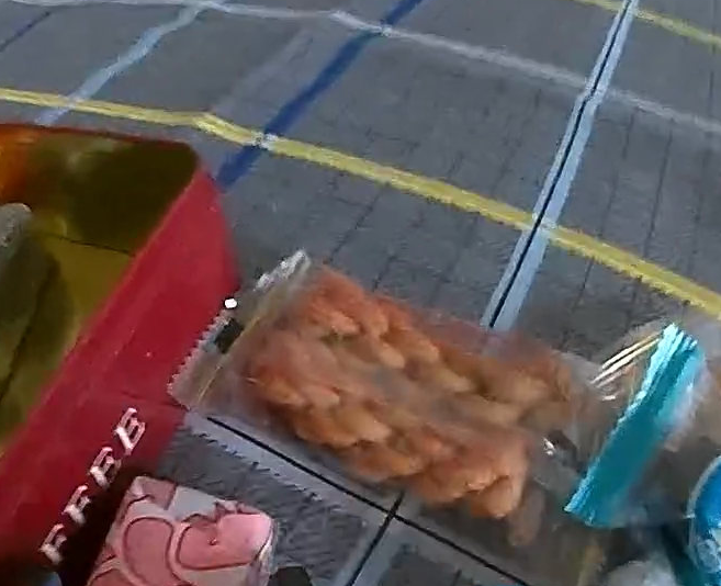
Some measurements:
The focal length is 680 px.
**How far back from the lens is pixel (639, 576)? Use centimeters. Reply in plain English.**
Roughly 11.6 cm.

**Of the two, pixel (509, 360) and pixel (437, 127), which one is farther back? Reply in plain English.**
Pixel (437, 127).

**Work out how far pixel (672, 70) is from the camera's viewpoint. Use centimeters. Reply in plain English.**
It's 29.2 cm away.

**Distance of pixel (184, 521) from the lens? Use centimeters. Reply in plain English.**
Pixel (184, 521) sits about 11.5 cm away.

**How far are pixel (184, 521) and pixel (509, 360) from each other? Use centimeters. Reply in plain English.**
Around 7.8 cm.

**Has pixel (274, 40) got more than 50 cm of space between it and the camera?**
No

